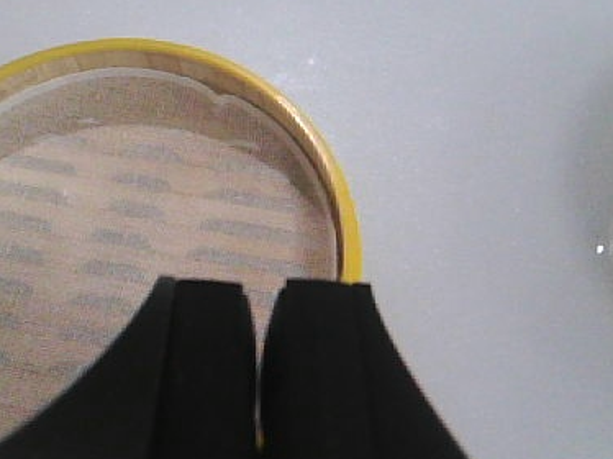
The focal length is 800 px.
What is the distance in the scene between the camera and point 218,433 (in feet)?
0.272

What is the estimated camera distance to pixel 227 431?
0.274 ft

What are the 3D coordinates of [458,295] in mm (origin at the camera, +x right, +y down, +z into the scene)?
(72, 31, 394)

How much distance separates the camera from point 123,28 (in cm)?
46.6

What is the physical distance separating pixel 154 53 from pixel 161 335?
0.314 meters

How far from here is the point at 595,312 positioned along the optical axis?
388mm

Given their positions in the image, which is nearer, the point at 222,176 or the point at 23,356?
the point at 23,356

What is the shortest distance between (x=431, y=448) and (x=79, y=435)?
1.36 inches

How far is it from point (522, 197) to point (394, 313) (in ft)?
0.297

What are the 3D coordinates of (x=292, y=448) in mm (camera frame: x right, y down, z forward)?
(-1, 21, 82)

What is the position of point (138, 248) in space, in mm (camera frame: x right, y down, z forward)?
(-81, 9, 385)

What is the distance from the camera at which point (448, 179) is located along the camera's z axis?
42.0cm

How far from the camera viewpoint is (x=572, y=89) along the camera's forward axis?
44.1 centimetres

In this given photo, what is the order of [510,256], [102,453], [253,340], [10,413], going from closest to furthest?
[102,453], [253,340], [10,413], [510,256]

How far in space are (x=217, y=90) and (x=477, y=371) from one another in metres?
0.182

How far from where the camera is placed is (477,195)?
416 mm

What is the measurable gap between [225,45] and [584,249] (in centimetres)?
22.4

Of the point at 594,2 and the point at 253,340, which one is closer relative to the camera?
the point at 253,340

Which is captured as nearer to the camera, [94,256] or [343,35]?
[94,256]

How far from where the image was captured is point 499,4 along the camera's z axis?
1.532 ft

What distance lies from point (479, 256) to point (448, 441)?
325 millimetres

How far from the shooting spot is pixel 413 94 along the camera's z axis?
1.453ft

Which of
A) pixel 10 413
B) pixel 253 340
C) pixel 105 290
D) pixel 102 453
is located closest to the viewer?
pixel 102 453
